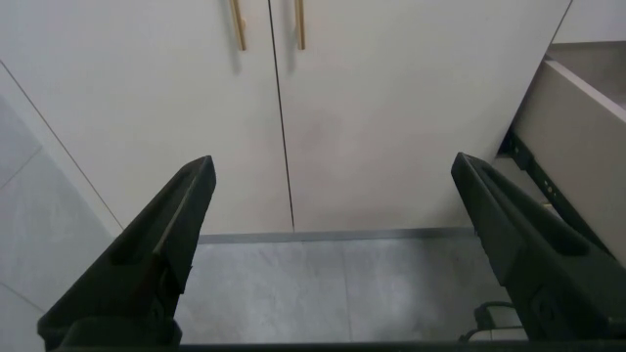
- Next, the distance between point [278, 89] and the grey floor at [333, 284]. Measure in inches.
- ~18.7 in
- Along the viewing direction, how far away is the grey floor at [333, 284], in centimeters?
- ~74.1 cm
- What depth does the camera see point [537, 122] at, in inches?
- ~20.7 in
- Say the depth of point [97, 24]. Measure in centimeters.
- ~40.4 cm
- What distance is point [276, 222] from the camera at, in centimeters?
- ~68.8 cm
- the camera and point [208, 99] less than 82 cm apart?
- Yes
